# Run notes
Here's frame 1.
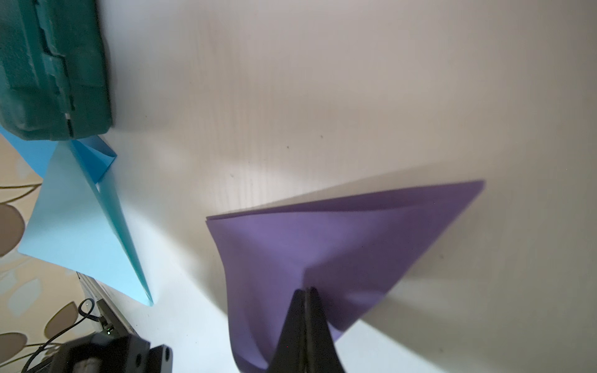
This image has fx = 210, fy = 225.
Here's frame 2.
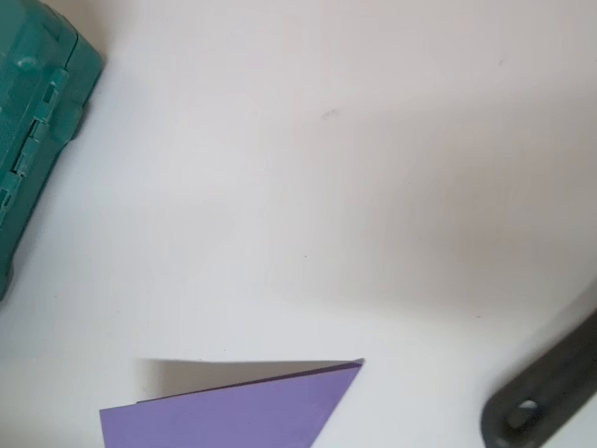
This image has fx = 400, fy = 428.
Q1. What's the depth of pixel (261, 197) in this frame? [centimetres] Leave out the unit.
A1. 24.3

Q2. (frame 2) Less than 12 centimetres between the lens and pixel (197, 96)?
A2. no

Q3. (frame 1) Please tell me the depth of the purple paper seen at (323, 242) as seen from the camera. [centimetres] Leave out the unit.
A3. 8.5

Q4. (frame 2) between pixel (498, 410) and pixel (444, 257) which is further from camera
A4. pixel (444, 257)

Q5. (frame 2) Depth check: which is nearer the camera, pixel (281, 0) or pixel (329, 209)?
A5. pixel (329, 209)

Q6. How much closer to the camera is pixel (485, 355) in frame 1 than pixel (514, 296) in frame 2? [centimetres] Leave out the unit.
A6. 11.4

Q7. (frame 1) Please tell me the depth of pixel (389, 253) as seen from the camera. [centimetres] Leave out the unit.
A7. 7.2

